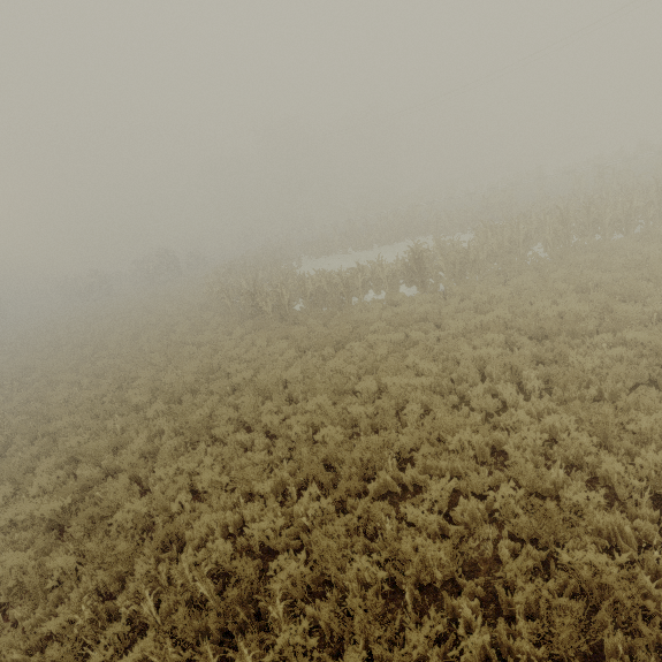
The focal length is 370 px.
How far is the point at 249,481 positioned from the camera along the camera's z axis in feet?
23.1

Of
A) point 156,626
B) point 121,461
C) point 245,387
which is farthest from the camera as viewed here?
point 245,387

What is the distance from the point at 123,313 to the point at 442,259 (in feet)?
81.7

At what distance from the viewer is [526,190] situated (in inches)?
1258

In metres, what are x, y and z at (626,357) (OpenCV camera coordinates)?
(6.07, 0.54, 7.60)

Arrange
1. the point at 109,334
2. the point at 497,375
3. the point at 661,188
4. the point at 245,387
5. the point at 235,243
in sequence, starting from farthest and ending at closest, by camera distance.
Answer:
the point at 235,243, the point at 109,334, the point at 661,188, the point at 245,387, the point at 497,375

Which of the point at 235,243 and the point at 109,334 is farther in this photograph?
the point at 235,243

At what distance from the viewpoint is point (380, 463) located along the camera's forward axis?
677cm

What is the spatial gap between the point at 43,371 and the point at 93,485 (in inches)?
529

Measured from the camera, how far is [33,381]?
18.2m

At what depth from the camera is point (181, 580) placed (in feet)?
16.9

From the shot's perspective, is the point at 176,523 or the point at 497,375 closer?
the point at 176,523

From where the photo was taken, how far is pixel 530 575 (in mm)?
4343

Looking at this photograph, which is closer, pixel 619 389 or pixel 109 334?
pixel 619 389

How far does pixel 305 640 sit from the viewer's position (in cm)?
452

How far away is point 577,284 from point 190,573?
12.5 metres

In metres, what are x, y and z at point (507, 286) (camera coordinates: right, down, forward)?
(6.12, -1.57, 12.85)

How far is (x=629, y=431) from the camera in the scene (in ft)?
19.1

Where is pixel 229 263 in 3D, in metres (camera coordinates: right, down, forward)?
(-8.16, -5.48, 29.55)

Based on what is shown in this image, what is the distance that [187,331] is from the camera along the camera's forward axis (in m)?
18.5

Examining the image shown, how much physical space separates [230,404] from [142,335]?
1262 cm
